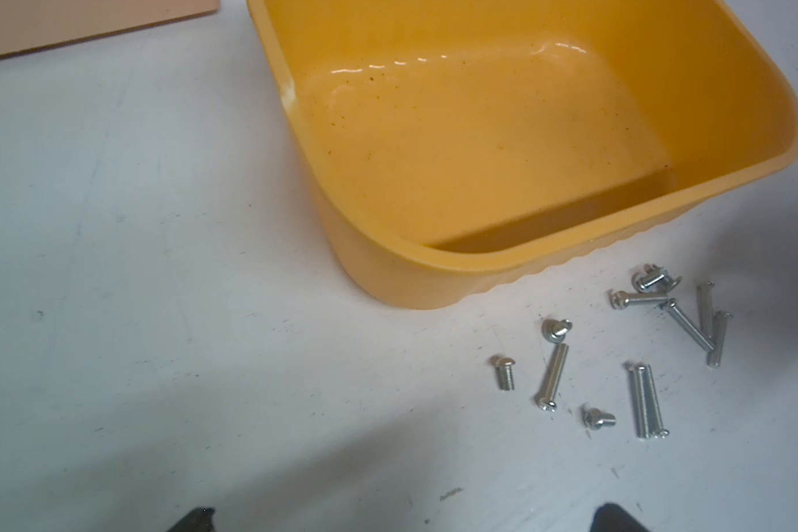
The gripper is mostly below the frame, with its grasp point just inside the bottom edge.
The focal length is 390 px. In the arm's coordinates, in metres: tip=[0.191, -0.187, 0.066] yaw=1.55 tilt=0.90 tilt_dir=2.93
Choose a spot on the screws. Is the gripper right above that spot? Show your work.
Screws: at (649, 397)
Spot straight below the gripper: (374, 509)
Gap right in the image ≈ 0.134 m
Gap up in the image ≈ 0.043 m
Image right, in the arm's axes = (cos(yaw), sin(yaw)) = (cos(1.55), sin(1.55)) = (0.021, 1.000)
Image up, in the arm's axes = (-sin(yaw), cos(yaw)) = (-1.000, 0.021)
Move = gap right × image right + gap up × image up = 0.134 × (0.021, 1.000) + 0.043 × (-1.000, 0.021) = (-0.040, 0.135) m
Goal = tip + move = (0.191, -0.187) + (-0.040, 0.135) = (0.151, -0.052) m
Distance to move = √((-0.040)² + 0.135²) = 0.141 m
Lined up (within 0.02 m)? 0.141 ≥ 0.02, so no
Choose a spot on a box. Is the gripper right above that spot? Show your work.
Box: at (401, 265)
Spot straight below the gripper: (374, 509)
Gap right in the image ≈ -0.002 m
Gap up in the image ≈ 0.066 m
Image right, in the arm's axes = (cos(yaw), sin(yaw)) = (cos(1.55), sin(1.55)) = (0.021, 1.000)
Image up, in the arm's axes = (-sin(yaw), cos(yaw)) = (-1.000, 0.021)
Move = gap right × image right + gap up × image up = -0.002 × (0.021, 1.000) + 0.066 × (-1.000, 0.021) = (-0.066, -0.001) m
Goal = tip + move = (0.191, -0.187) + (-0.066, -0.001) = (0.125, -0.188) m
Distance to move = √((-0.066)² + (-0.001)²) = 0.066 m
Lined up (within 0.02 m)? 0.066 ≥ 0.02, so no
